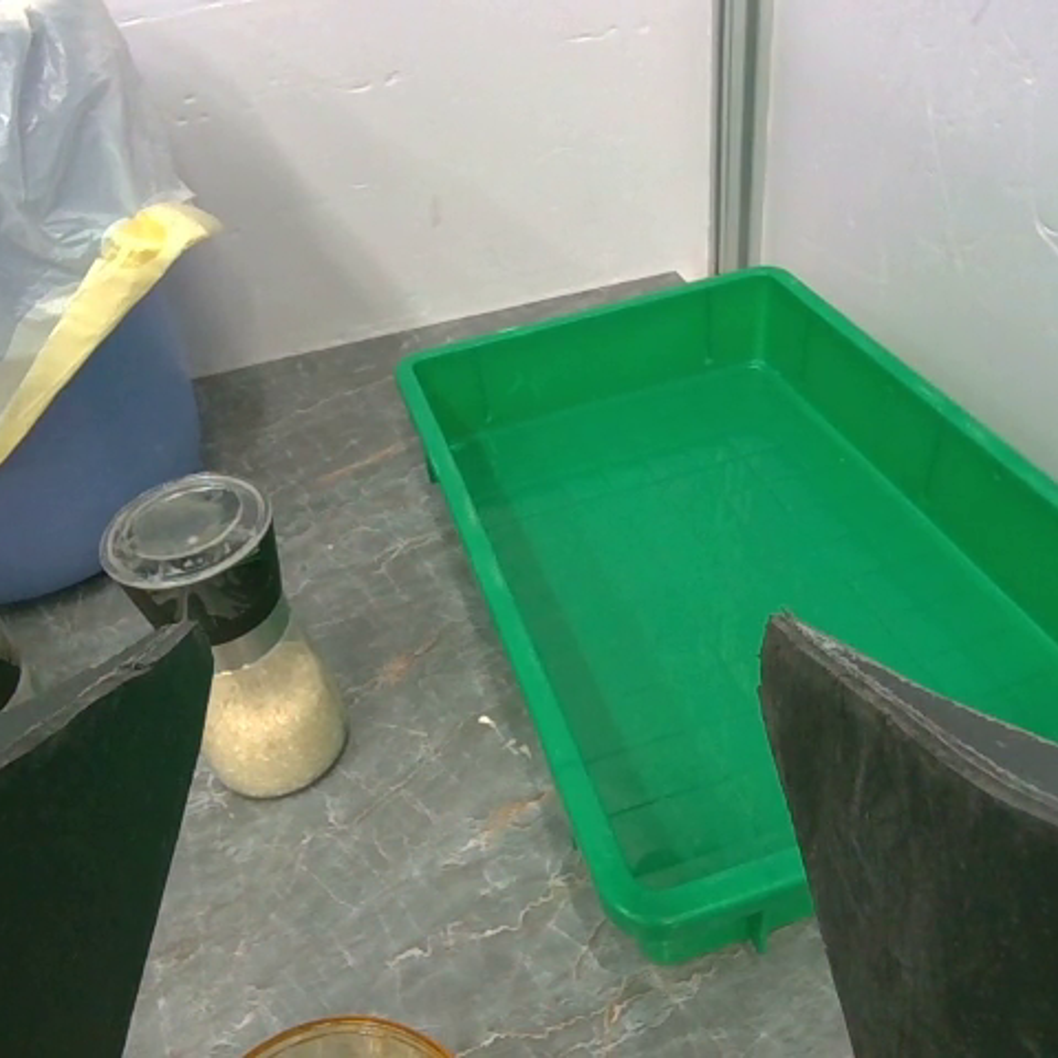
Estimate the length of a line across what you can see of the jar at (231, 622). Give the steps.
Actual size ≈ 13.8 cm
Edges: (160, 487), (315, 780)
Size in the image = √((315 − 160)² + (780 − 487)²) = 331 px
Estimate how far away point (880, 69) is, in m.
0.51
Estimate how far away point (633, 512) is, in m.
0.52
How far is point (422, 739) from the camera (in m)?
0.42
